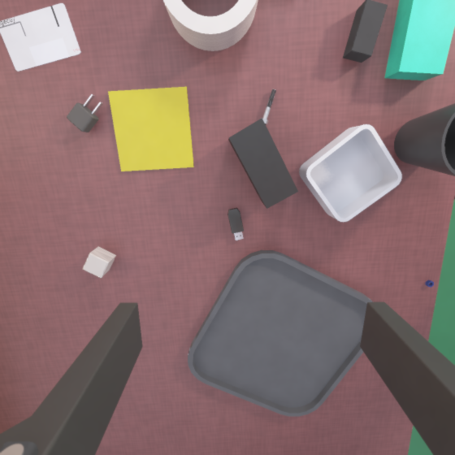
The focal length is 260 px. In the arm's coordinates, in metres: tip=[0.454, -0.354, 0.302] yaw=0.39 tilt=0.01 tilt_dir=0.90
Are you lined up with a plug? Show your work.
Plug: pixel (236, 223)
Where the gripper would land: (232, 205)
Gap right in the image ≈ 0.004 m
Gap up in the image ≈ -0.024 m
Image right, in the arm's axes = (cos(yaw), sin(yaw)) = (cos(0.39), sin(0.39)) = (0.925, 0.380)
Image up, in the arm's axes = (-sin(yaw), cos(yaw)) = (-0.380, 0.925)
Move = gap right * image right + gap up * image up = 0.004 * (0.925, 0.380) + (-0.024) * (-0.380, 0.925) = (0.013, -0.021) m
Target = tip + move = (0.454, -0.354) + (0.013, -0.021) = (0.467, -0.375) m
Length of the move = sqrt(0.013^2 + (-0.021)^2) = 0.025 m
Lined up (within 0.02 m)? 0.025 >= 0.02, so no
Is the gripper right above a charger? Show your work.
Charger: pixel (84, 115)
Where the gripper would land: (232, 205)
Gap right in the image ≈ -0.185 m
Gap up in the image ≈ 0.117 m
Image right, in the arm's axes = (cos(yaw), sin(yaw)) = (cos(0.39), sin(0.39)) = (0.925, 0.380)
Image up, in the arm's axes = (-sin(yaw), cos(yaw)) = (-0.380, 0.925)
Move = gap right * image right + gap up * image up = -0.185 * (0.925, 0.380) + 0.117 * (-0.380, 0.925) = (-0.216, 0.038) m
Target = tip + move = (0.454, -0.354) + (-0.216, 0.038) = (0.238, -0.316) m
Length of the move = sqrt((-0.216)^2 + 0.038^2) = 0.219 m
Lined up (within 0.02 m)? 0.219 >= 0.02, so no
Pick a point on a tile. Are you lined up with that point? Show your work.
Tile: pixel (152, 128)
Where the gripper would land: (232, 205)
Gap right in the image ≈ -0.106 m
Gap up in the image ≈ 0.103 m
Image right, in the arm's axes = (cos(yaw), sin(yaw)) = (cos(0.39), sin(0.39)) = (0.925, 0.380)
Image up, in the arm's axes = (-sin(yaw), cos(yaw)) = (-0.380, 0.925)
Move = gap right * image right + gap up * image up = -0.106 * (0.925, 0.380) + 0.103 * (-0.380, 0.925) = (-0.137, 0.055) m
Target = tip + move = (0.454, -0.354) + (-0.137, 0.055) = (0.317, -0.299) m
Length of the move = sqrt((-0.137)^2 + 0.055^2) = 0.148 m
Lined up (within 0.02 m)? 0.148 >= 0.02, so no
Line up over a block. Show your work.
Block: pixel (263, 163)
Where the gripper would land: (232, 205)
Gap right in the image ≈ 0.035 m
Gap up in the image ≈ 0.059 m
Image right, in the arm's axes = (cos(yaw), sin(yaw)) = (cos(0.39), sin(0.39)) = (0.925, 0.380)
Image up, in the arm's axes = (-sin(yaw), cos(yaw)) = (-0.380, 0.925)
Move = gap right * image right + gap up * image up = 0.035 * (0.925, 0.380) + 0.059 * (-0.380, 0.925) = (0.010, 0.068) m
Target = tip + move = (0.454, -0.354) + (0.010, 0.068) = (0.464, -0.286) m
Length of the move = sqrt(0.010^2 + 0.068^2) = 0.069 m
Lined up already (within 0.02 m)? 0.069 >= 0.02, so no
